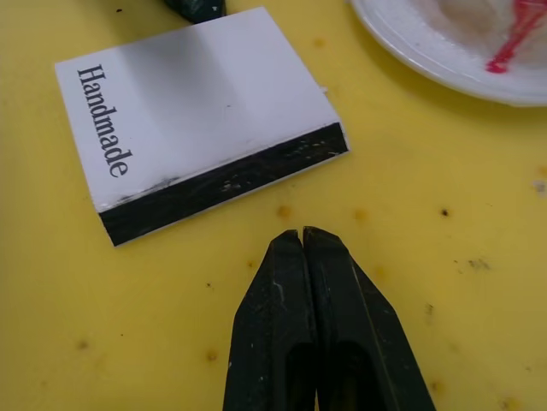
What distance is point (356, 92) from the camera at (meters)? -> 0.129 meters.
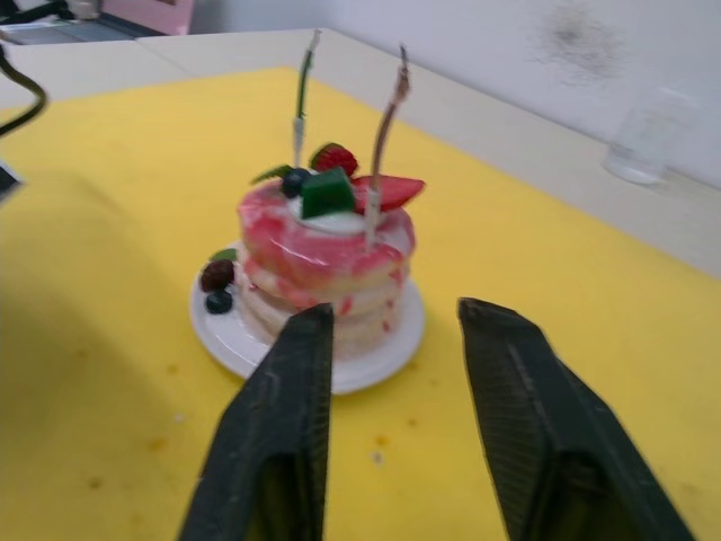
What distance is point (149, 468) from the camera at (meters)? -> 0.162 meters.
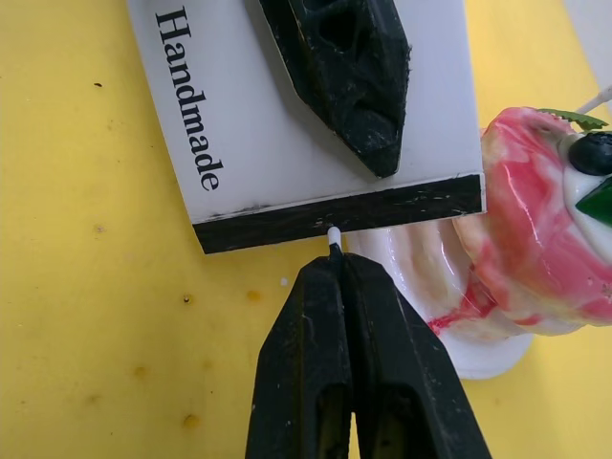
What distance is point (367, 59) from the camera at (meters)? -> 0.083 meters.
